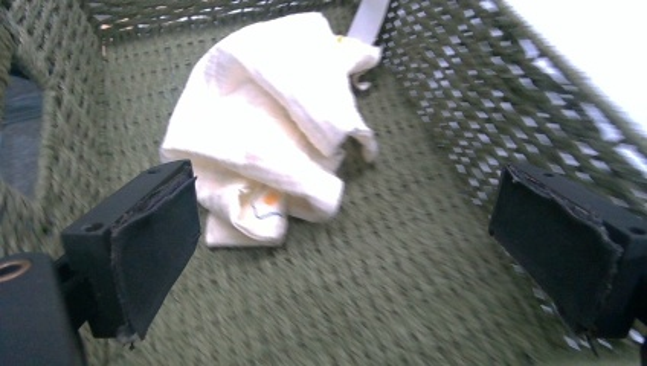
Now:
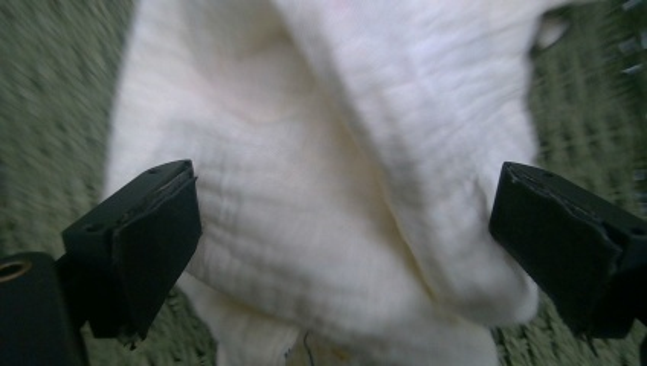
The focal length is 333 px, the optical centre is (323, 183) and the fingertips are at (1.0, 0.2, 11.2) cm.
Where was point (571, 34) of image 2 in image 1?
[379, 89]
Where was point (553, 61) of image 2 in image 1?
[374, 99]
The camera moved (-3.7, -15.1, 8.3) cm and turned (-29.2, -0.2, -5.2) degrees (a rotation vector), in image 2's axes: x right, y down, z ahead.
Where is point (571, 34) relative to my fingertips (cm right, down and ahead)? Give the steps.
Same point in image 1: (379, 89)
Lens distortion: small
With the camera's turn undone = (379, 89) rotated by (29.2, 0.2, 5.2) degrees = (421, -140)
Parallax in y = -140 - 34 = -174 px
Pixels from centre = -140 - 183 = -323 px
Depth = (focal length * move down - pixels from centre * move ahead) / parallax = (333 * (-15.1) - (-323) * 8.3) / (-174) = (-5028.3 - (-2680.9)) / (-174) = -2347.4 / (-174) = 13.5 cm
Right of the camera ~ 10.2 cm
Down from the camera ~ -6.1 cm
Offset = (right, down, depth) - fingertips = (10.2, -6.1, 13.5) - (1.0, 0.2, 11.2) = (9.2, -6.3, 2.3) cm
Between the fingers? no
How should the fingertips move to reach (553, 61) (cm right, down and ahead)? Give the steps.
Same point in image 1: (374, 99)
Lens distortion: small
With the camera's turn undone = (374, 99) rotated by (29.2, 0.2, 5.2) degrees = (412, -123)
Parallax in y = -123 - 61 = -184 px
Pixels from centre = -123 - 183 = -306 px
Depth = (focal length * move down - pixels from centre * move ahead) / parallax = (333 * (-15.1) - (-306) * 8.3) / (-184) = (-5028.3 - (-2539.8)) / (-184) = -2488.5 / (-184) = 13.5 cm
Right of the camera = (x - centre x) * depth / focal length = (553 - 323) * 13.5 / 333 = 9.3 cm
Down from the camera = (y - centre y) * depth / focal length = (61 - 183) * 13.5 / 333 = -4.9 cm
Offset = (right, down, depth) - fingertips = (9.3, -4.9, 13.5) - (1.0, 0.2, 11.2) = (8.3, -5.1, 2.3) cm
Between the fingers? no
